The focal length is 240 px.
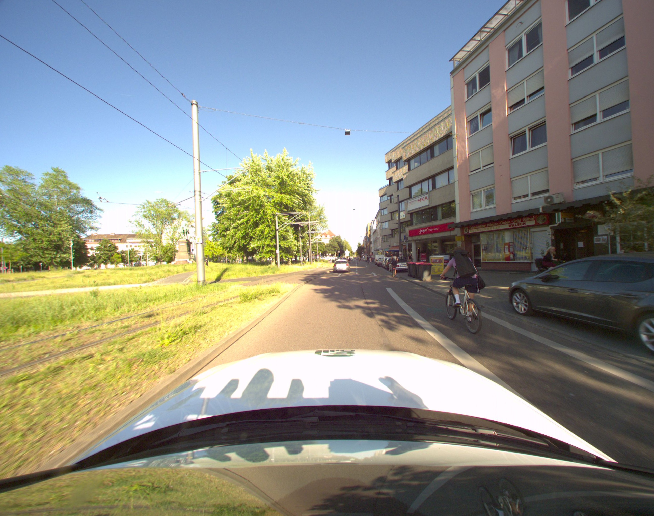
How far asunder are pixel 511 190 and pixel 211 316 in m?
19.1

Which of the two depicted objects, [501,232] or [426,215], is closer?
[501,232]

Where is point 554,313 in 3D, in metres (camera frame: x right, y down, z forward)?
(4.63, 1.16, 5.08)

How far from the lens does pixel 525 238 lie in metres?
16.1

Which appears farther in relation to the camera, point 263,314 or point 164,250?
point 164,250

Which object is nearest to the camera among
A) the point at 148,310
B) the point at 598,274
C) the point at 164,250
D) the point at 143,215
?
the point at 598,274

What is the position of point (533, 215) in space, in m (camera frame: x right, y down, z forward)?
(12.36, -2.48, 14.98)

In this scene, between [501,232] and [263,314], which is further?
[501,232]

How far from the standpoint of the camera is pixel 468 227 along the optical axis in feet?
63.8

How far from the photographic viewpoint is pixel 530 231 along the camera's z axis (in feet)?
50.1

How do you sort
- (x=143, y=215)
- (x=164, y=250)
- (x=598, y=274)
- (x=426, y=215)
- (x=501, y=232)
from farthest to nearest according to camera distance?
(x=164, y=250) → (x=143, y=215) → (x=426, y=215) → (x=501, y=232) → (x=598, y=274)

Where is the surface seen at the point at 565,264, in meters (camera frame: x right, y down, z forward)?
(4.79, 0.15, 5.01)

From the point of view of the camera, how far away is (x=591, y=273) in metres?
4.46

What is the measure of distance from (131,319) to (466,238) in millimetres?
21508

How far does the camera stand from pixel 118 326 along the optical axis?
233 inches

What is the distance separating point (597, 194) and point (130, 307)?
21.4 metres

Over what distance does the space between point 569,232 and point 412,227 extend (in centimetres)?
2089

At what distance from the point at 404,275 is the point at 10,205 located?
64961 millimetres

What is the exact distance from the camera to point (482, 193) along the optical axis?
1857cm

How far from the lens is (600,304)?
4155mm

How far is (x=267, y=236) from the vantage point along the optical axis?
105ft

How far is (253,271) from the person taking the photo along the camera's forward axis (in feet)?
81.2

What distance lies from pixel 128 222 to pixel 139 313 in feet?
286
